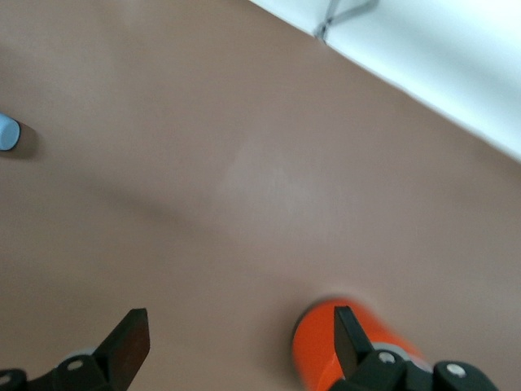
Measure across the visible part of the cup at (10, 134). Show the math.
Actual span ≈ 5.6 cm
Endpoints: (10, 117), (10, 150)
Span in the image = 150 − 117 = 33 px
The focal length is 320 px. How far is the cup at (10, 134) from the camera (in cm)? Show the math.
Depth = focal length × actual span / span in the image = 320 × 5.6 / 33 = 54.3 cm
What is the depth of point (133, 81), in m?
0.576
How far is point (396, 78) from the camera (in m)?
0.624
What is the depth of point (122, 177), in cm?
57.9
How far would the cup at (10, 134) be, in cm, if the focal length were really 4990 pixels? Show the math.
Depth = focal length × actual span / span in the image = 4990 × 5.6 / 33 = 846.8 cm
